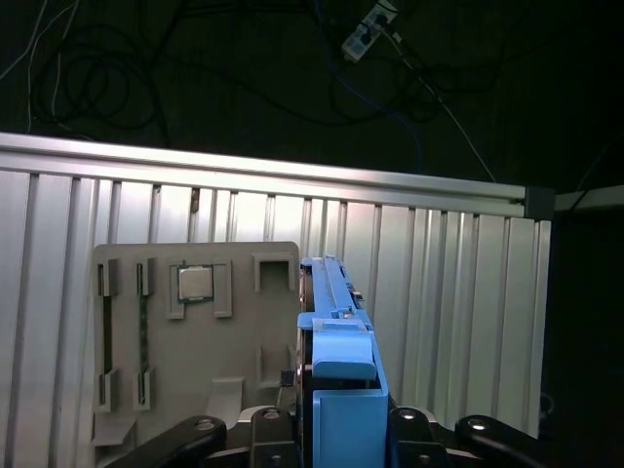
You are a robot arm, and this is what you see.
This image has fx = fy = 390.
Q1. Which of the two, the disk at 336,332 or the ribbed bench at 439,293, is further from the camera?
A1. the ribbed bench

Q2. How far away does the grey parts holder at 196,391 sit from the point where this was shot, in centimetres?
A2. 39.6 centimetres

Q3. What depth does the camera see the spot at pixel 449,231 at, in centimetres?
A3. 44.6 centimetres

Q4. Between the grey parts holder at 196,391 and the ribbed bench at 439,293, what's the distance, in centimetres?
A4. 28.6 centimetres

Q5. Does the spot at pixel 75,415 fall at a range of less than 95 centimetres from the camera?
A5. yes

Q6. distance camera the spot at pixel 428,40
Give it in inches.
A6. 52.4 inches

